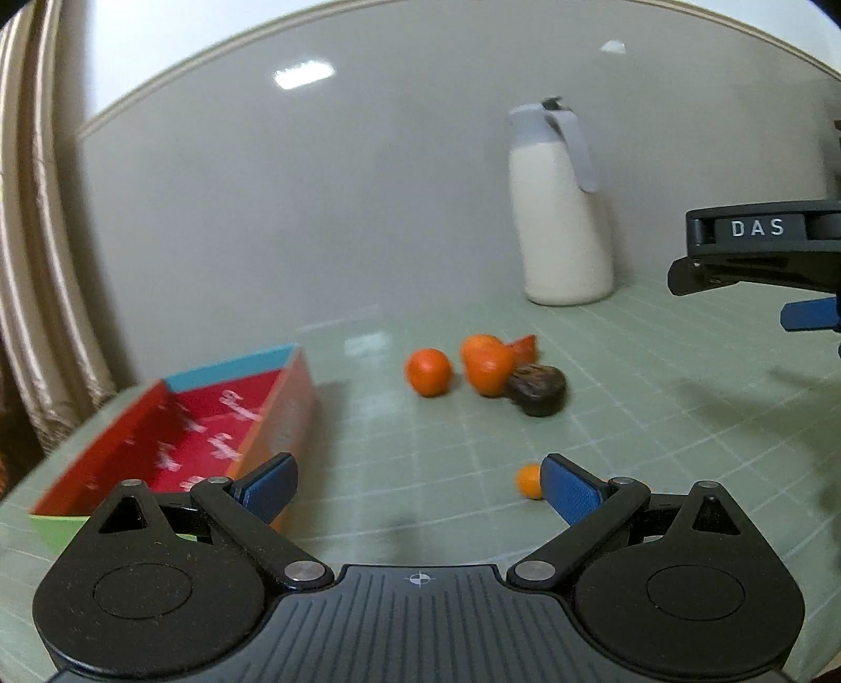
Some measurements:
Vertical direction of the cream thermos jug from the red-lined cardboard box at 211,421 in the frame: up
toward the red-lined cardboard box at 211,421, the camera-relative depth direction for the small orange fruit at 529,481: farther
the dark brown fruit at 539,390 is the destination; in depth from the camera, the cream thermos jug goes closer
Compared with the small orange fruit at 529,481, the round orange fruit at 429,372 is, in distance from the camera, farther.
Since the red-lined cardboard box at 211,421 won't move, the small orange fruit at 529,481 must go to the left in the image to meet it.
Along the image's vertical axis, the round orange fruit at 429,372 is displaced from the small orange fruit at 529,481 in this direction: up.
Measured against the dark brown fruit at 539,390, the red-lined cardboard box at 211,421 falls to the left in the image.
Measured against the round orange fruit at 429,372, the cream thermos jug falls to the right in the image.
